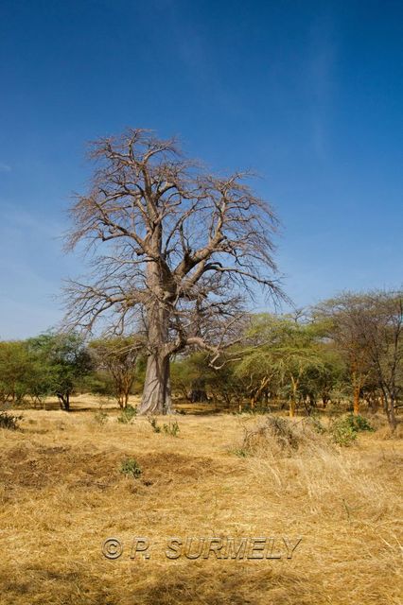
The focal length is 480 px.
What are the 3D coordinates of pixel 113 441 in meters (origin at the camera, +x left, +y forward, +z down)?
(2.01, 10.86, 3.18)

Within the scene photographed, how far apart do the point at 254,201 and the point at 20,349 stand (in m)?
16.1

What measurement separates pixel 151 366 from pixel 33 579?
719 inches

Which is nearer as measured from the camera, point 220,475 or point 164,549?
point 164,549

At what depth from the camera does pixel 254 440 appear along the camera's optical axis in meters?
9.34

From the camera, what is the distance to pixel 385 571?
138 inches

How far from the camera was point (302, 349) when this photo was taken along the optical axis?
22750 millimetres

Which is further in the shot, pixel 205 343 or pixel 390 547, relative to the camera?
pixel 205 343

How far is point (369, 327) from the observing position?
48.1ft

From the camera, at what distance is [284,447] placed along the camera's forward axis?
8.80 m

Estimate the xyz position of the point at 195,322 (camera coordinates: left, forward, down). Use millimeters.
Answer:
(266, 20625, 880)

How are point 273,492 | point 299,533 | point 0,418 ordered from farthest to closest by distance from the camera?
point 0,418 > point 273,492 > point 299,533

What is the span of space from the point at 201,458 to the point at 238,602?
18.0 ft

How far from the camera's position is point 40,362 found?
93.0ft

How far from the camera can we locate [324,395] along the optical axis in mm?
30062

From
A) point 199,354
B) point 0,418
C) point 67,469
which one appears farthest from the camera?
point 199,354

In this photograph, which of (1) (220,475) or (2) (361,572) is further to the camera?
(1) (220,475)

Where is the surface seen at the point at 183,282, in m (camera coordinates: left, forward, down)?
(0.75, 20.39, -0.87)

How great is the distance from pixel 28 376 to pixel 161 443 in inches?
725

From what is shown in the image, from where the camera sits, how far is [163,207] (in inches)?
848

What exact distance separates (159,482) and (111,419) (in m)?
11.8

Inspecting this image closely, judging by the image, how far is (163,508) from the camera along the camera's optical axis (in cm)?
537

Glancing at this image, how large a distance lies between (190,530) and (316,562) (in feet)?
4.21
